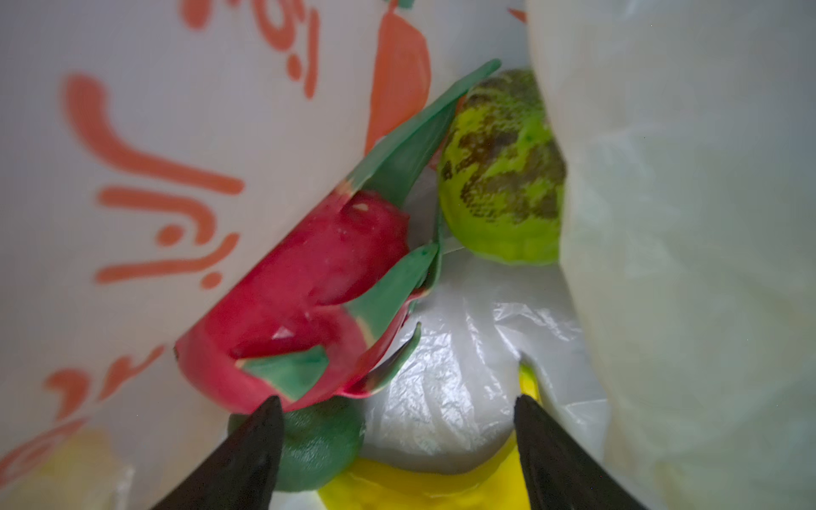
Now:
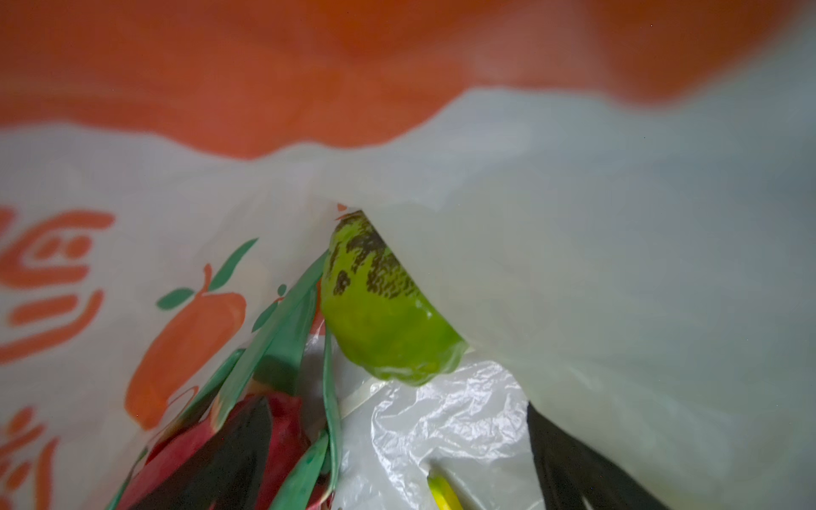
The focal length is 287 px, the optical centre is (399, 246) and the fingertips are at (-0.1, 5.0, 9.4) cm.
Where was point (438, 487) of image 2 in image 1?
[527, 373]
